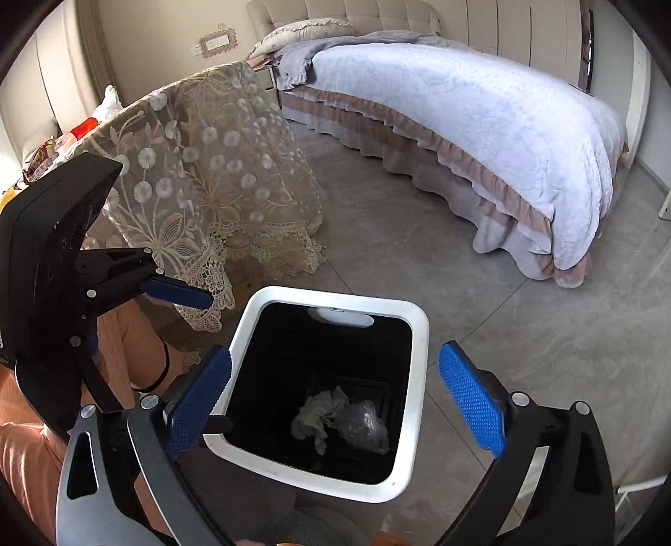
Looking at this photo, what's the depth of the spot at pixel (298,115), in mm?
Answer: 1363 millimeters.
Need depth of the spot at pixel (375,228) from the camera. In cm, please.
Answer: 75.7 centimeters.
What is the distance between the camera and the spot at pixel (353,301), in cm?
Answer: Estimated at 28.0 centimeters.
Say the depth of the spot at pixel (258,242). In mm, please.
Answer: 444 millimeters.
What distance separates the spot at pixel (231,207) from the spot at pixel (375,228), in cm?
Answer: roughly 48.2 centimeters
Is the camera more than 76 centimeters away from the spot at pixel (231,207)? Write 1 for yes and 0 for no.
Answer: 0
